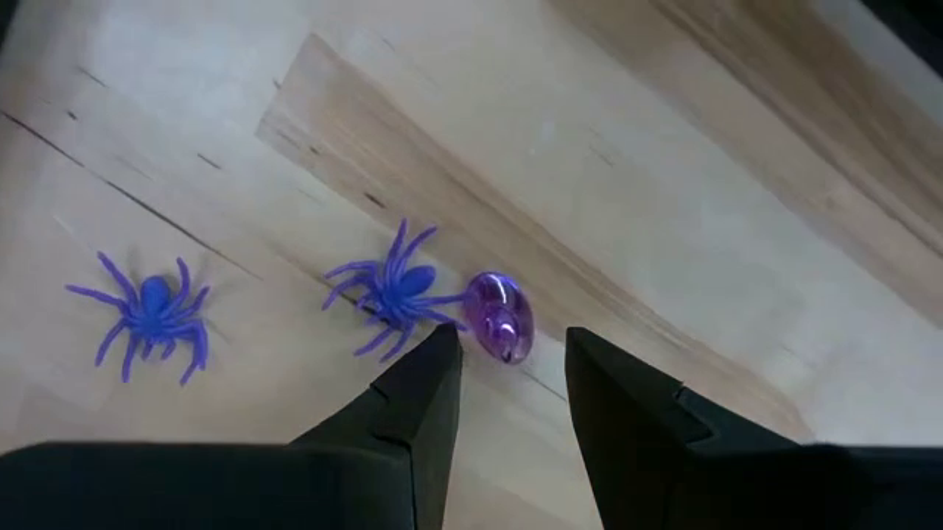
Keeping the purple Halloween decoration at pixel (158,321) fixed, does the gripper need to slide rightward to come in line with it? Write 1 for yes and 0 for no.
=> 0
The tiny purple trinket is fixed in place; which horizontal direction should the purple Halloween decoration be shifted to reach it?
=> right
